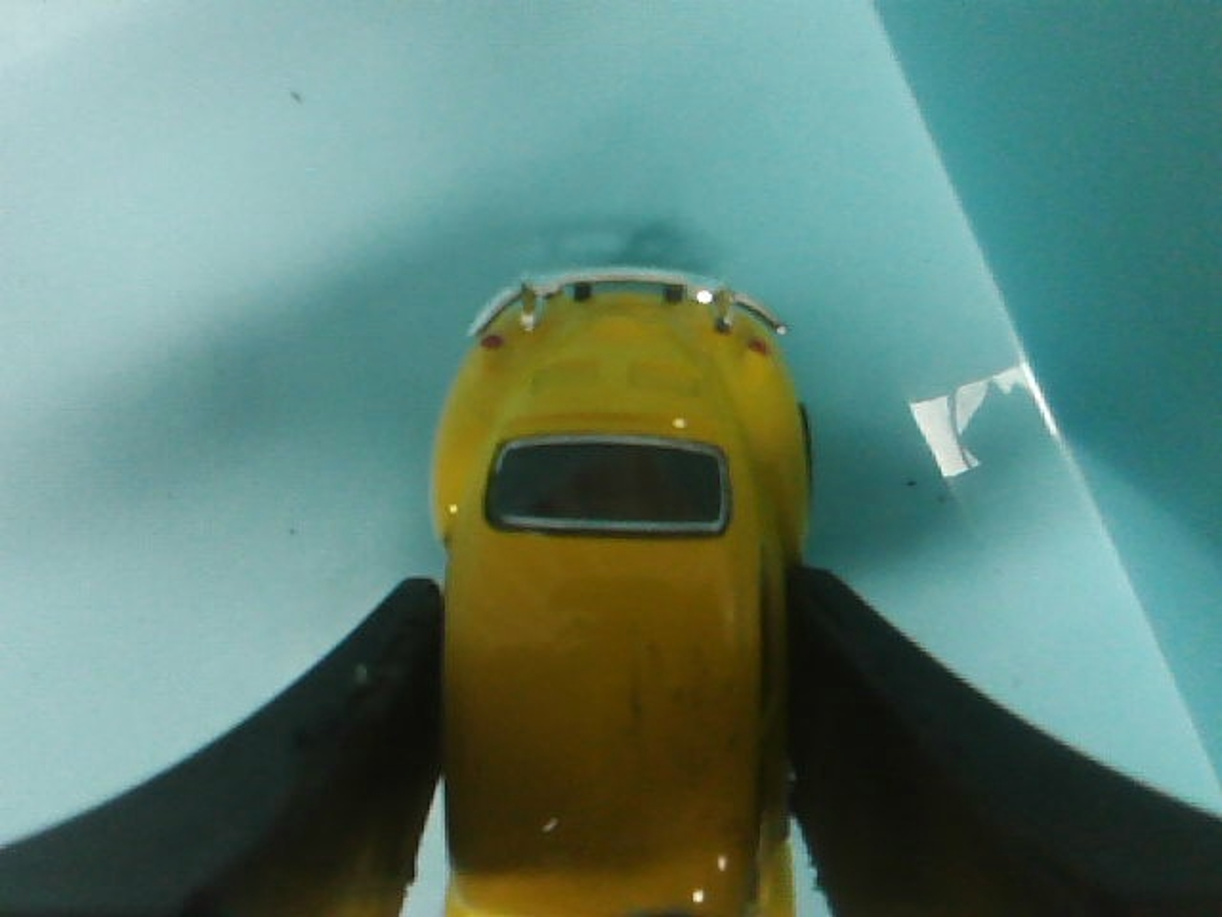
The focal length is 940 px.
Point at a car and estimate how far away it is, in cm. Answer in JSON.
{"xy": [621, 459], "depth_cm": 10.4}
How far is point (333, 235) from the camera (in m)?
0.14
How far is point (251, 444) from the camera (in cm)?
14.2
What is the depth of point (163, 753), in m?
0.15
